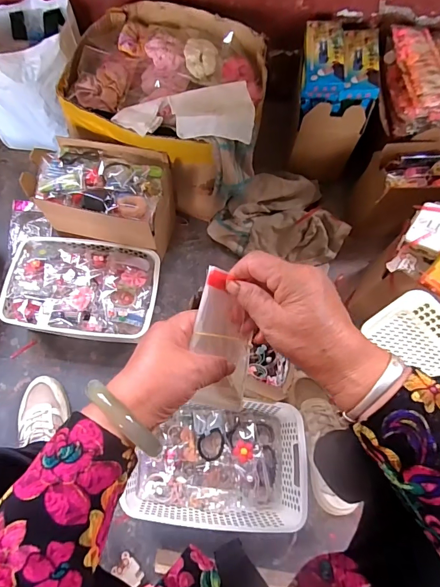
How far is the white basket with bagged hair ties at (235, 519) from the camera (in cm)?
66.7
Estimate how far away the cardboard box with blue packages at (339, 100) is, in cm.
84.3
